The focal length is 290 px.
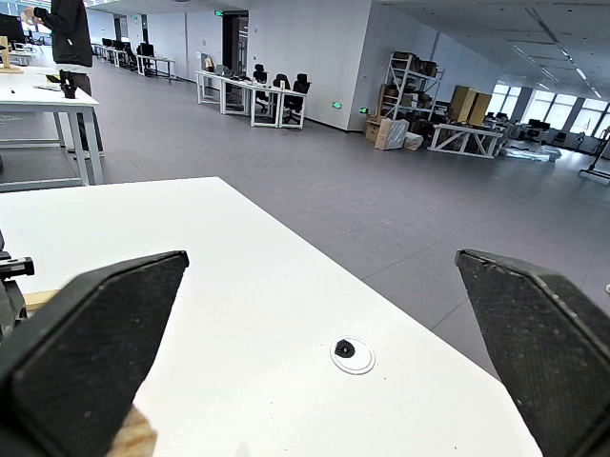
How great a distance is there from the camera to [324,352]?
358 millimetres

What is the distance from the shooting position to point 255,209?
26.54 inches

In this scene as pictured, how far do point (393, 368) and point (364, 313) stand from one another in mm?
91

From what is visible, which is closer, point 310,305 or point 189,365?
point 189,365

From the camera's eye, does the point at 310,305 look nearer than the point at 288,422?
No

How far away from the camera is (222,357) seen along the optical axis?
33.4 cm

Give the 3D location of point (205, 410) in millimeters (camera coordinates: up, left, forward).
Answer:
(-164, 109, 282)

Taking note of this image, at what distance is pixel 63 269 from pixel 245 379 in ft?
1.076

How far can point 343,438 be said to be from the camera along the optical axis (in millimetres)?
279

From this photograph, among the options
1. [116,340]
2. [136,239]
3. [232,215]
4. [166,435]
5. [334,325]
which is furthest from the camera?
[232,215]

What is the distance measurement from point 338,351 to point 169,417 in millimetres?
191

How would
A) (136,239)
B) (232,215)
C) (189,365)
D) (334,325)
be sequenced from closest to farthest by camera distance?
1. (189,365)
2. (334,325)
3. (136,239)
4. (232,215)

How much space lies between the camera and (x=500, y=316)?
0.076 m

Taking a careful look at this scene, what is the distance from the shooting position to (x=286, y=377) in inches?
12.73

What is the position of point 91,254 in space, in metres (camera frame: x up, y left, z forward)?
(-0.020, 0.358, 0.459)

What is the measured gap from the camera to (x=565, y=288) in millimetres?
62

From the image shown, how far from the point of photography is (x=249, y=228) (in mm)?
593

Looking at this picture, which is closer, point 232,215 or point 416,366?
point 416,366

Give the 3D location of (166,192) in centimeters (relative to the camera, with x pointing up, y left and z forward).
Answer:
(11.7, 35.7, 68.5)

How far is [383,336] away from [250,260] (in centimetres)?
25.1

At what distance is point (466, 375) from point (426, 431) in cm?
10.1

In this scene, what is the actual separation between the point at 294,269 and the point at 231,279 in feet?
0.347

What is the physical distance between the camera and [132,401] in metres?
0.070
